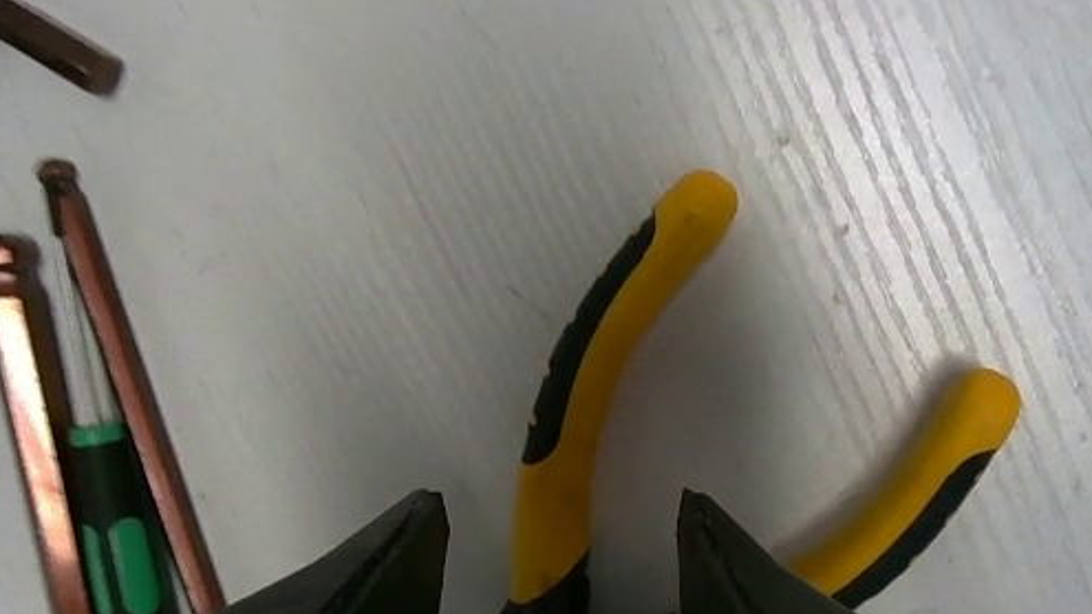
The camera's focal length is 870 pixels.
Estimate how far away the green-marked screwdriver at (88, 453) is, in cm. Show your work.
Real size ≈ 1.4 cm
Edges: (65, 459), (130, 445)
Size in pixels = √((130 − 65)² + (459 − 445)²) = 66 px
Depth = focal length × real size ÷ size in pixels = 870 × 1.4 ÷ 66 = 18.5 cm
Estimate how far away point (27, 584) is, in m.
0.193
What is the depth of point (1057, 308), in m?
0.146
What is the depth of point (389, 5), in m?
0.154
